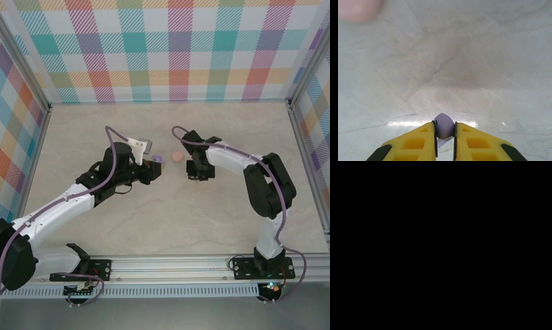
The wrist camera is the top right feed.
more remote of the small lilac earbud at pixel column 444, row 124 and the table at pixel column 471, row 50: the table
